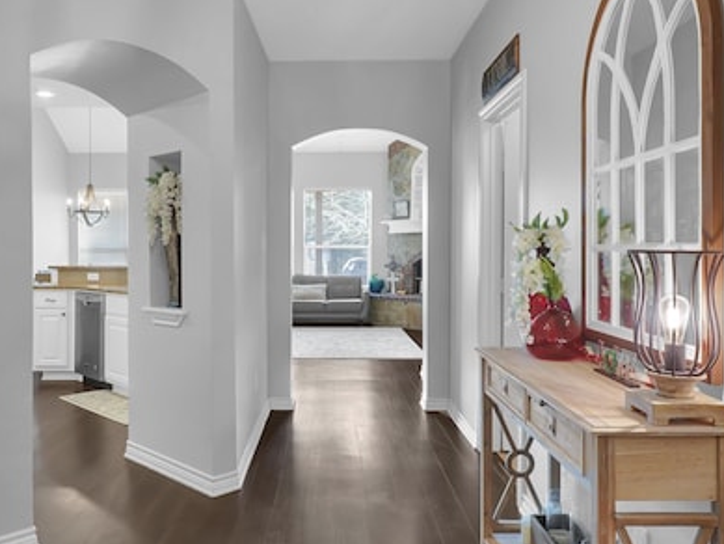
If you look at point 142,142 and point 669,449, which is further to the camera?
point 142,142

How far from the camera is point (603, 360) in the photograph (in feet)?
7.33

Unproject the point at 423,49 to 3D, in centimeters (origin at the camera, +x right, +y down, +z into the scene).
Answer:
(46, -168, 490)

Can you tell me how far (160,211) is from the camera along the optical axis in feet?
12.0

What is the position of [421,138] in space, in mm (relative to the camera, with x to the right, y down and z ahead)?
(473, -1069, 5200)

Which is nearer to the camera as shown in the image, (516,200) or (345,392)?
(516,200)

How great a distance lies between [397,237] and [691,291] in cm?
948

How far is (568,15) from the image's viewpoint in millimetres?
2705

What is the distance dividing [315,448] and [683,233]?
292 cm

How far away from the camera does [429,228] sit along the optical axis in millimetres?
5205

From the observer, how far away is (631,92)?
2116 millimetres

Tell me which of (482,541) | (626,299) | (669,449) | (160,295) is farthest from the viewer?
(160,295)

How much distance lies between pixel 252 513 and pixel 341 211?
866 centimetres

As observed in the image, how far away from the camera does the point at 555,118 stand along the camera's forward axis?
2894 mm

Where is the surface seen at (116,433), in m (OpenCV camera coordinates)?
(-1.72, 1.13, 4.43)

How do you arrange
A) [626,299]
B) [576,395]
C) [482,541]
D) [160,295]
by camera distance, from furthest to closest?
[160,295]
[482,541]
[626,299]
[576,395]

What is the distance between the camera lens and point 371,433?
454cm

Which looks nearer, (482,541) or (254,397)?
(482,541)

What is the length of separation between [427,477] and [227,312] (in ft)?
4.79

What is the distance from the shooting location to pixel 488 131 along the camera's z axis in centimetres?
417

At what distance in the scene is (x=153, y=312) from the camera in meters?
3.70

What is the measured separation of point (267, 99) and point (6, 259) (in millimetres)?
2847

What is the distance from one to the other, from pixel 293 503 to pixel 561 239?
6.13 ft
